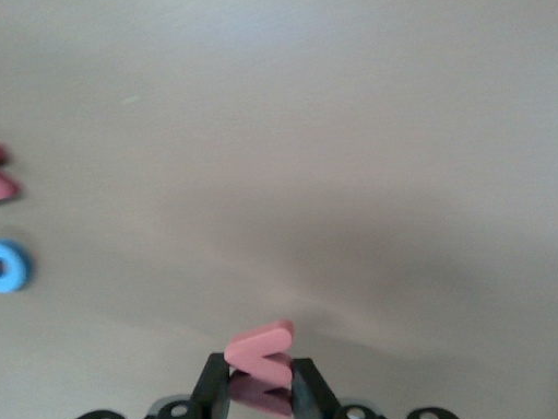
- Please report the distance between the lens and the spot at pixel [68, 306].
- 8.3 inches
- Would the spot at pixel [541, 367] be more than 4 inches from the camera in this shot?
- Yes
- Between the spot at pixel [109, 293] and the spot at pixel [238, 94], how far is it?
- 4.5 inches
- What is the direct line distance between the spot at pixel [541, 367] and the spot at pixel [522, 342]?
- 0.6 inches
